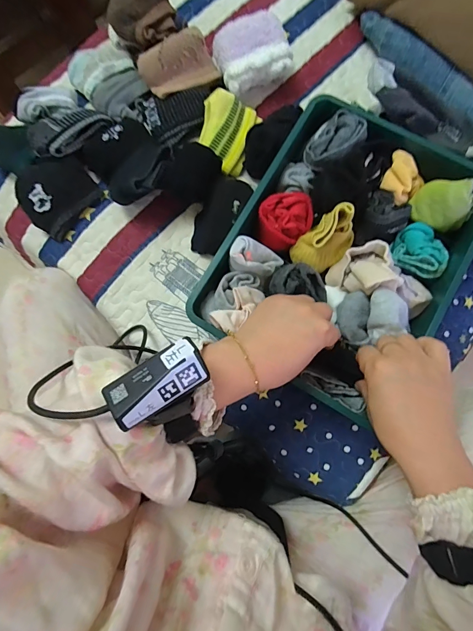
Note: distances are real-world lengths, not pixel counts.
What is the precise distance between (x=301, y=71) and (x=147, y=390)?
519 mm

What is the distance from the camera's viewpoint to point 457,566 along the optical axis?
243mm

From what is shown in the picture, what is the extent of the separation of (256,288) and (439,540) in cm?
27.0

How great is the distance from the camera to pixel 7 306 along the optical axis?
432 millimetres

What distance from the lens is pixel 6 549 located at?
18.4cm

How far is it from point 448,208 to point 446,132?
0.415ft

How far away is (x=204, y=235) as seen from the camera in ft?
1.463

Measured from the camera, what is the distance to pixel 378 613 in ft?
1.168

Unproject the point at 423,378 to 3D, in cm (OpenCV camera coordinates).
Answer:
(15.5, 5.2, 29.3)

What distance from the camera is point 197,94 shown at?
1.529 ft

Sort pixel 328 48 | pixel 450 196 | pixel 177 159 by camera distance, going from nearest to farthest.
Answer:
pixel 450 196 → pixel 177 159 → pixel 328 48

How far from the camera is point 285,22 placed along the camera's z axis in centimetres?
53.5

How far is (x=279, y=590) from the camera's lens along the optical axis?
0.304m

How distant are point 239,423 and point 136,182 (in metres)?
0.309

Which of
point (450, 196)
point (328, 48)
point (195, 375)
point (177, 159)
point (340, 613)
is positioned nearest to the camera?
point (195, 375)

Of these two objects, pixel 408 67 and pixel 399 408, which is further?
pixel 408 67

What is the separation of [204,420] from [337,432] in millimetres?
210

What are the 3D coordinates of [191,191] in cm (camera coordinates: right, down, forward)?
(-6.0, -16.5, 46.9)

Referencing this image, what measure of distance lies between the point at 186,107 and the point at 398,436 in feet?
1.499

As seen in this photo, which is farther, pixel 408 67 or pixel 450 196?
pixel 408 67

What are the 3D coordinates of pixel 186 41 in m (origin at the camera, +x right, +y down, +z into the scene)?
(-0.065, -0.355, 0.458)

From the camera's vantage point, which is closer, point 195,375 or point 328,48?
point 195,375

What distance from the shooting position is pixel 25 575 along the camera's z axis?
0.188 m
